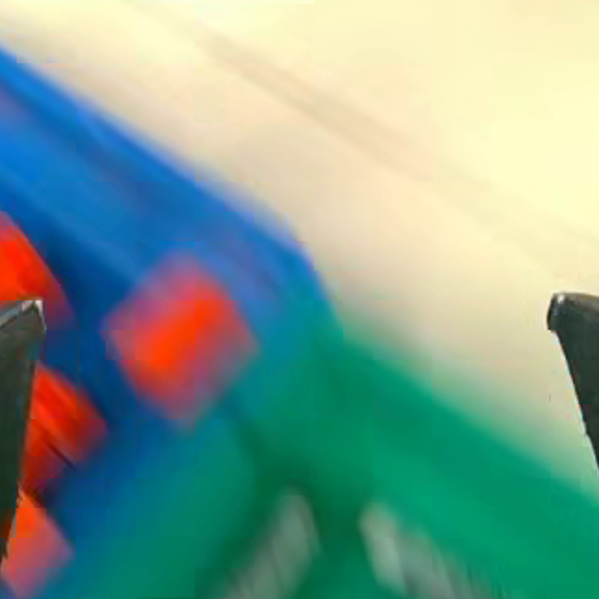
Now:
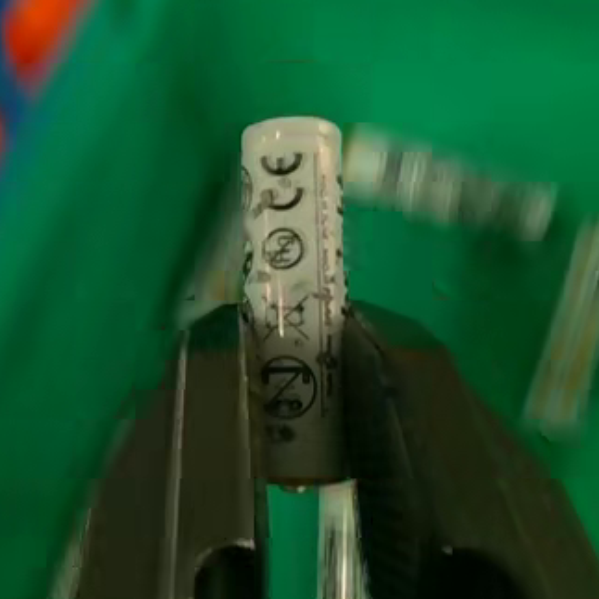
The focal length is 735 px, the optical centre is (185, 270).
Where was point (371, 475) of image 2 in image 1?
on the gripper
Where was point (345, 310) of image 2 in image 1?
on the gripper
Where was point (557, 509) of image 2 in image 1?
on the gripper
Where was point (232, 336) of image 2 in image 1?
on the gripper
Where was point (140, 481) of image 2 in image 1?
on the gripper
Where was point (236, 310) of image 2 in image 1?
on the gripper
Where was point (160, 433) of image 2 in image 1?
on the gripper
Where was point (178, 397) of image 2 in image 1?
on the gripper
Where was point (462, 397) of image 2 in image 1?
on the gripper
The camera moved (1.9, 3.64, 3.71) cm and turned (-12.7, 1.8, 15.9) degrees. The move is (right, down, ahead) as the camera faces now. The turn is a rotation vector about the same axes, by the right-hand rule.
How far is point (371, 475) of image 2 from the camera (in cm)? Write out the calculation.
Same point in image 1: it moves with the camera, so can't triangulate
Estimated depth ≈ 7.3 cm
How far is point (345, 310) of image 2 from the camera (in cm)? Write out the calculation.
Same point in image 1: it moves with the camera, so can't triangulate
Estimated depth ≈ 9.0 cm
